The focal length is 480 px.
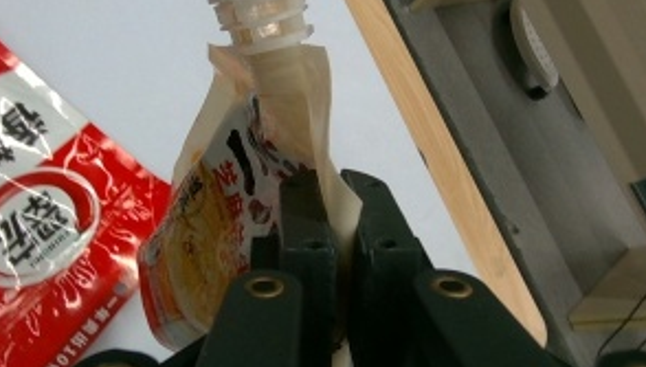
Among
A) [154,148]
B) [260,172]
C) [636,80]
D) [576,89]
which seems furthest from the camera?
[576,89]

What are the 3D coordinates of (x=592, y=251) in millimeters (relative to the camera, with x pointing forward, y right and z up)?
(1767, 950, -242)

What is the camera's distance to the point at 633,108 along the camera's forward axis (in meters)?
1.278

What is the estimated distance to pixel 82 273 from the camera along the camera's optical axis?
283 mm

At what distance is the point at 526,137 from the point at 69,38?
1.706 meters

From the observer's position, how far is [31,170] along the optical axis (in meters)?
0.289

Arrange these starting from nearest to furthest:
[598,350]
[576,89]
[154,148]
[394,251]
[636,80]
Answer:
[394,251] < [154,148] < [636,80] < [576,89] < [598,350]

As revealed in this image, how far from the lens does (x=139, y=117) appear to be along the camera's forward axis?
0.347m

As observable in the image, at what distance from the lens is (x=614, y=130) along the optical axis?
1327mm

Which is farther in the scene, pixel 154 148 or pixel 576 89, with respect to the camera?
pixel 576 89

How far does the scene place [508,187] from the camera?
5.335ft

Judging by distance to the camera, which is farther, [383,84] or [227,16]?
[383,84]

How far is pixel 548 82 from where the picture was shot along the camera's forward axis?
1.817 m

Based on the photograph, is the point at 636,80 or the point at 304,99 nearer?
the point at 304,99

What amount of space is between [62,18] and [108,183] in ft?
0.438

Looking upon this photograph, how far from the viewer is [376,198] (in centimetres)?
10.1

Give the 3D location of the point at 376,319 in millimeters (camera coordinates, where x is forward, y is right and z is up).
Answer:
(82, 9, -23)

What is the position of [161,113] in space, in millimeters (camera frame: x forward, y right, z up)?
(358, -125, 54)

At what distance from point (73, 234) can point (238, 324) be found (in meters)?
0.269

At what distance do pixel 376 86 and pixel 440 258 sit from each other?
0.185 metres

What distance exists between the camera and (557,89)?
2014mm

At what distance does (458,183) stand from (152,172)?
0.351 m
